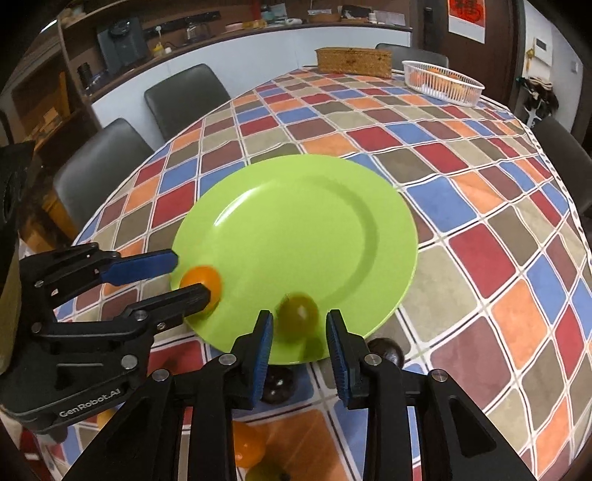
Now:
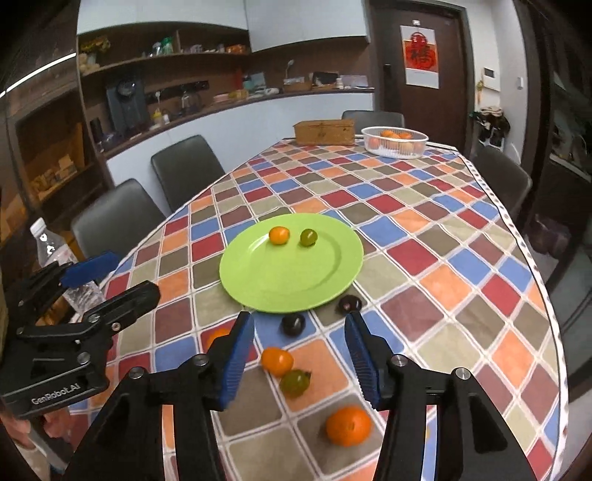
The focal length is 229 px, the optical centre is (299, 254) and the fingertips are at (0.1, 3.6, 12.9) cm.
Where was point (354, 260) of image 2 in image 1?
[401, 256]
